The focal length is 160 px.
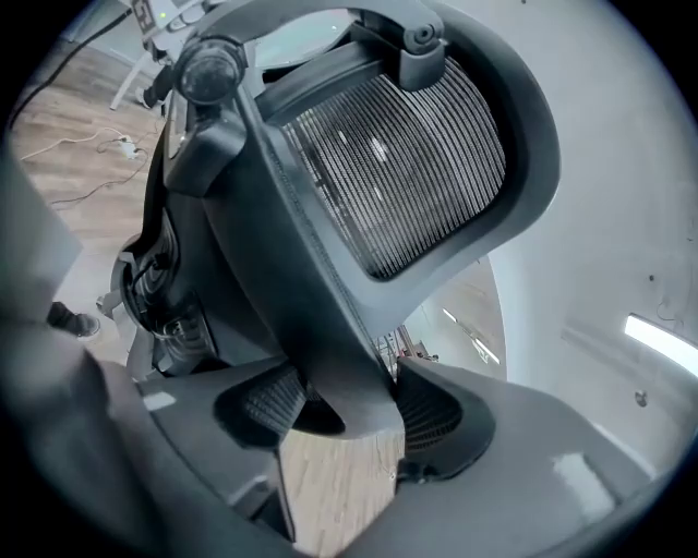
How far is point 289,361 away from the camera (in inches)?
3.71

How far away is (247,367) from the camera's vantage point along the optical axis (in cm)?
7.6

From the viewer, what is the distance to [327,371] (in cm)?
9.5

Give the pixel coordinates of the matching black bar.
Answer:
(295,263)
